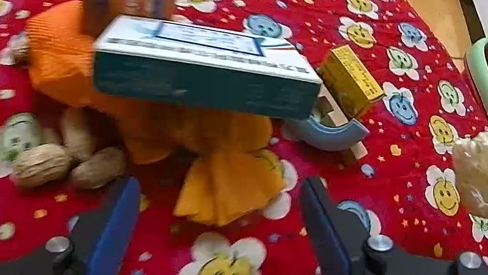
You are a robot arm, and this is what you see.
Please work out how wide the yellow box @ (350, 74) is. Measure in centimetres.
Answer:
2.8 centimetres
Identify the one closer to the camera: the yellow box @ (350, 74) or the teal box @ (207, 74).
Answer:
the teal box
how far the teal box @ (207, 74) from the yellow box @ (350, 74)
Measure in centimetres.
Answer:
10.3 centimetres
